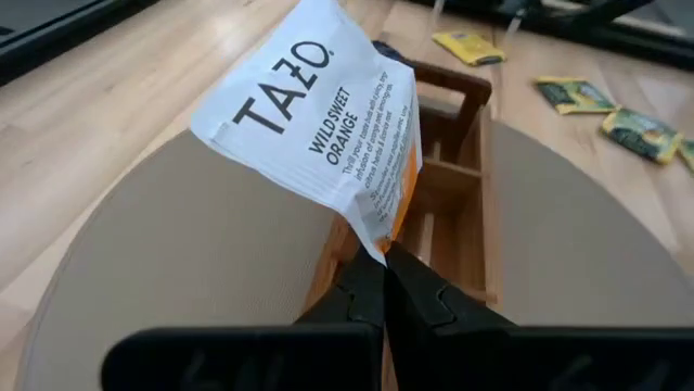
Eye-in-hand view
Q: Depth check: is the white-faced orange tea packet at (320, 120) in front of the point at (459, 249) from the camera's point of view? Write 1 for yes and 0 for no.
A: 1
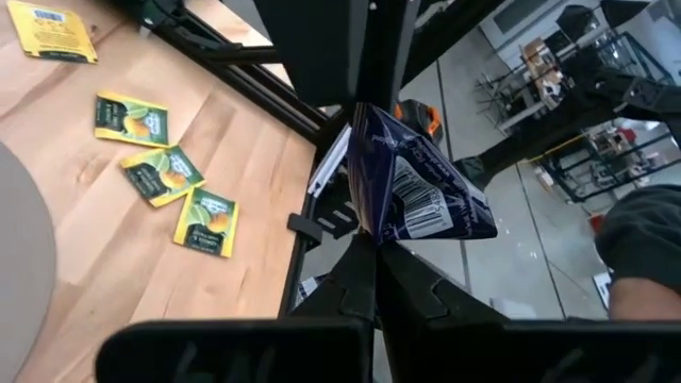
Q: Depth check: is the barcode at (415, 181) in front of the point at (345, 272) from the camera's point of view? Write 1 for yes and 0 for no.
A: 0
